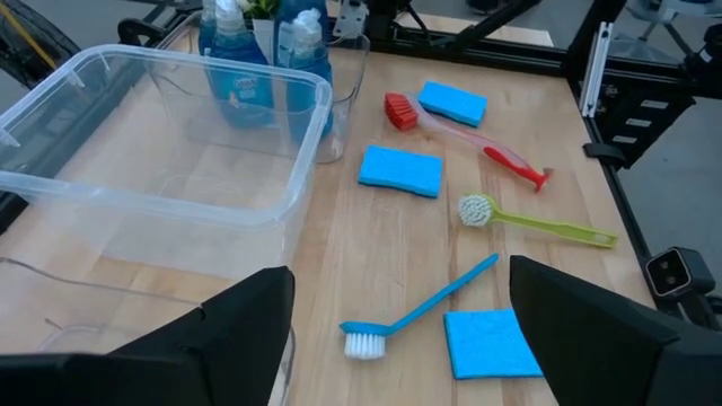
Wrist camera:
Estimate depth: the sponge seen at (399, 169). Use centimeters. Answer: I'd estimate 47.6 centimeters.
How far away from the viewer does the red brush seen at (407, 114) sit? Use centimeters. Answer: 53.3 centimeters, roughly.
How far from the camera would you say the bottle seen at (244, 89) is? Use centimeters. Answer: I'd estimate 39.0 centimeters.
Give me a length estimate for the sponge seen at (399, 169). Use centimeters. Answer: 10.3 centimeters or so.
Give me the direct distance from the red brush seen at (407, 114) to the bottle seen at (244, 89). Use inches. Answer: Somewhere around 9.5 inches.
